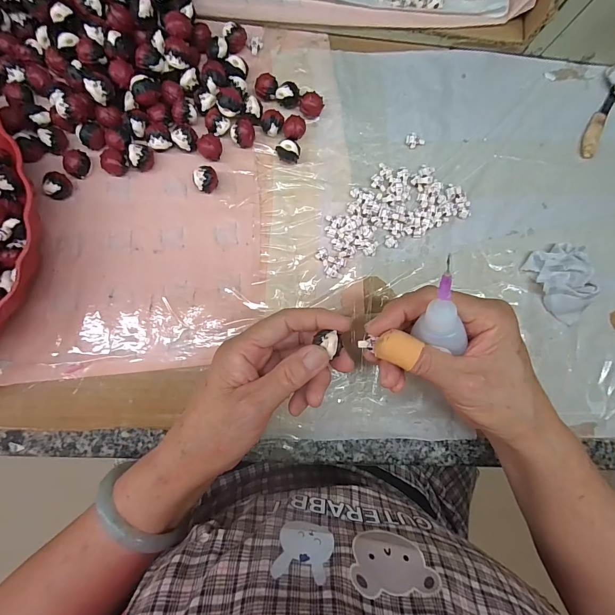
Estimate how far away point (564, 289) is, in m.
0.29
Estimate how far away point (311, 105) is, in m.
0.29
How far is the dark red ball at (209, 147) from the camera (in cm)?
28.9
